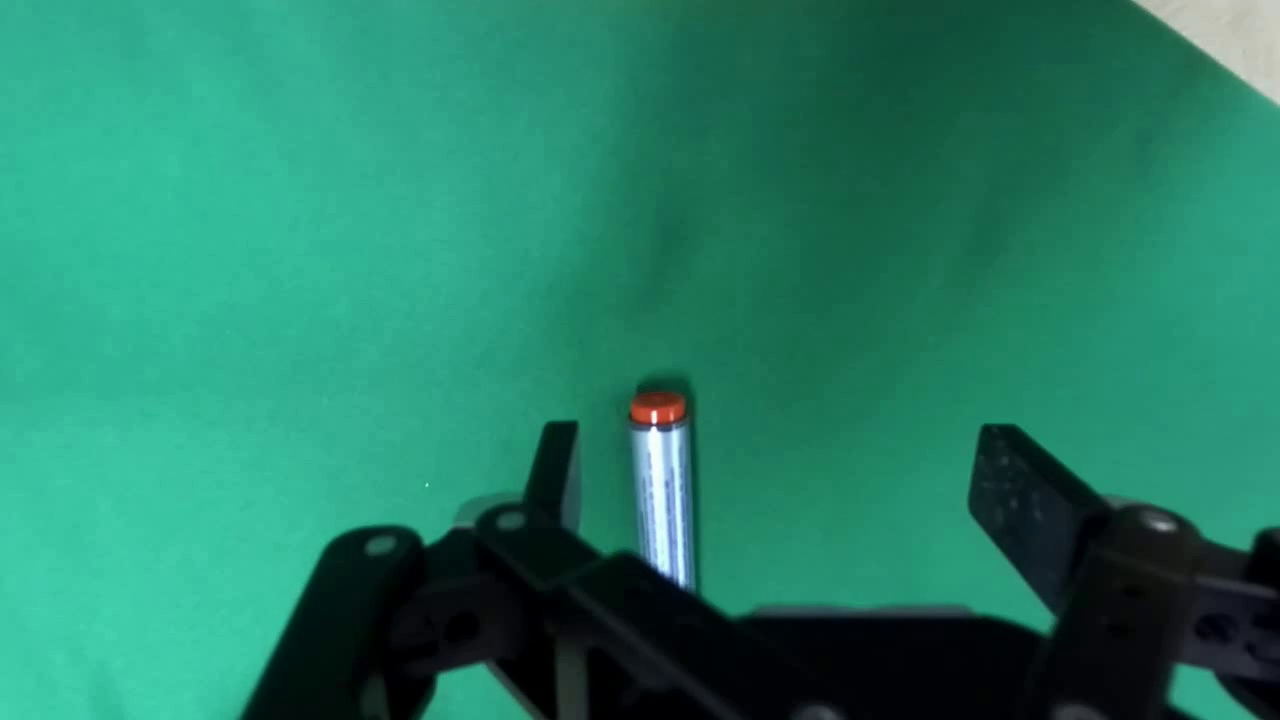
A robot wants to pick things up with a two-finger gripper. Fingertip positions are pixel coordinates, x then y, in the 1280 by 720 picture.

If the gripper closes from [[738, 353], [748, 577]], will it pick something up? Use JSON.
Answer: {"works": false, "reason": "misses"}

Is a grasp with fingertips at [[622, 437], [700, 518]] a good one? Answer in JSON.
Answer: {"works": false, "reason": "too_narrow"}

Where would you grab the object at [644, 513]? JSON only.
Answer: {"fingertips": [[602, 483], [721, 474]]}

